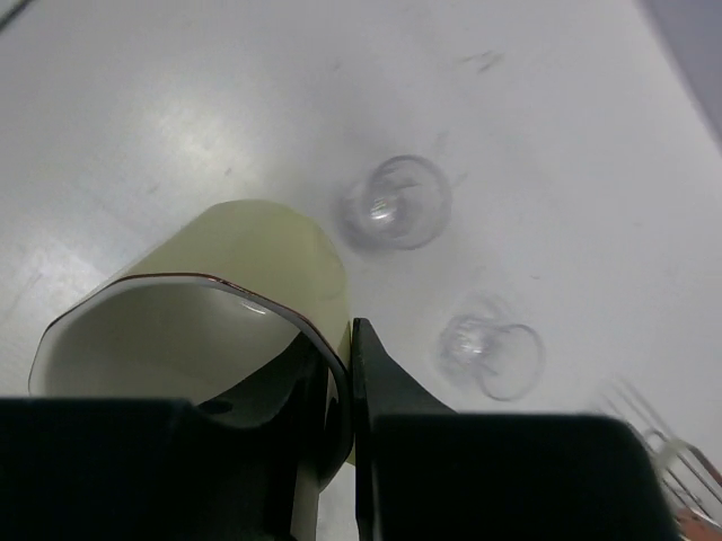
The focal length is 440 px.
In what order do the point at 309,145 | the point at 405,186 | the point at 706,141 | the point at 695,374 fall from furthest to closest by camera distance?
the point at 695,374
the point at 706,141
the point at 405,186
the point at 309,145

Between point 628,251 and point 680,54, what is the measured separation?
0.21m

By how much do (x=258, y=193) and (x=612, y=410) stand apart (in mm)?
455

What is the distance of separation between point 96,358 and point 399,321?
286 mm

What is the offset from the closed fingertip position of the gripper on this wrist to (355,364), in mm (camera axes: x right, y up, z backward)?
(5, -4, 46)

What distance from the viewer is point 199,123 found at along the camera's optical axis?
312 mm

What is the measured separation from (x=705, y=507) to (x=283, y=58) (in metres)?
0.75

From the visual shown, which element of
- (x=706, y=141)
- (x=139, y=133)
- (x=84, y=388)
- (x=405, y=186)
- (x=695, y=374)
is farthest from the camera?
(x=695, y=374)

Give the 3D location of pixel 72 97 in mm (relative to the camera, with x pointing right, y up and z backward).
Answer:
(-187, 115, -285)

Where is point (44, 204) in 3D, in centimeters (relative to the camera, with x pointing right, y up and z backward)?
(-20.7, 4.5, -28.8)

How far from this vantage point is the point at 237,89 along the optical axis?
0.32 m

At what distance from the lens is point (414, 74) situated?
0.36 meters

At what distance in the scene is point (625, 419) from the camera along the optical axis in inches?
20.03

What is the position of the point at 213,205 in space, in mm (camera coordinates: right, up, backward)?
(-104, 48, -315)

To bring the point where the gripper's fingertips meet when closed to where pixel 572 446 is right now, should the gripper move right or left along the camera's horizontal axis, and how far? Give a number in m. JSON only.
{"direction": "right", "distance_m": 0.021}

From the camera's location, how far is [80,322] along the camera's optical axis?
0.390 ft

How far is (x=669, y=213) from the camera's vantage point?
0.48 metres

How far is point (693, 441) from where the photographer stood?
1.832 feet

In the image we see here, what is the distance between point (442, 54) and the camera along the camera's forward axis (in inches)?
14.48

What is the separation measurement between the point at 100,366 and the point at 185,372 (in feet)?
0.10

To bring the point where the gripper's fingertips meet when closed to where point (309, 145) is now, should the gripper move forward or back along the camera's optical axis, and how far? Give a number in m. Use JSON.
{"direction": "forward", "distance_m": 0.192}

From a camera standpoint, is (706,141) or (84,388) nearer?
(84,388)

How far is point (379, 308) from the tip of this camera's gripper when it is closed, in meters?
0.23

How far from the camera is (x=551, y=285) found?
442mm

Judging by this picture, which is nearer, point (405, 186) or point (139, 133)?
point (139, 133)

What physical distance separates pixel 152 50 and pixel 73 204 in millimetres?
117
